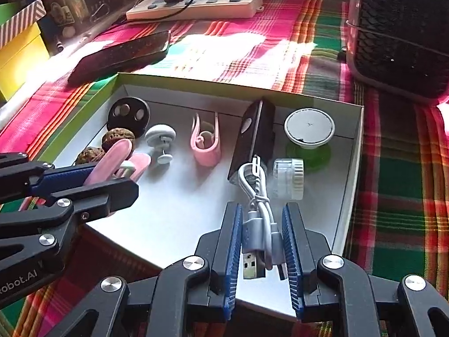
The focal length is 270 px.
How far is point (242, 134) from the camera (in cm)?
19.7
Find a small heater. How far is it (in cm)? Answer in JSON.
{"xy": [414, 10], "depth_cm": 17.4}
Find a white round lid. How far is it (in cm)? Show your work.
Location: (308, 127)
Edge pixels: (289, 115), (330, 139)
Size in pixels = √((330 − 289)² + (139 − 115)²) = 48 px
Actual size ≈ 3.3 cm
Distance from the camera = focal length × actual size / size in pixels = 270 × 3.3 / 48 = 18.6 cm
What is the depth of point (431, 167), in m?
0.186
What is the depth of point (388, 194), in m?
0.177
